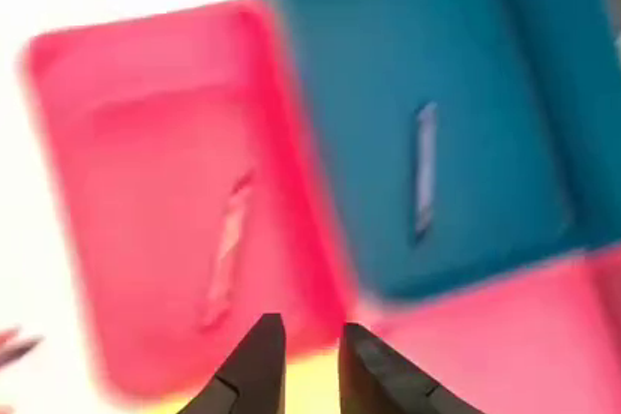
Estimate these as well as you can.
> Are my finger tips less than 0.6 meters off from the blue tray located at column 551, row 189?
Yes
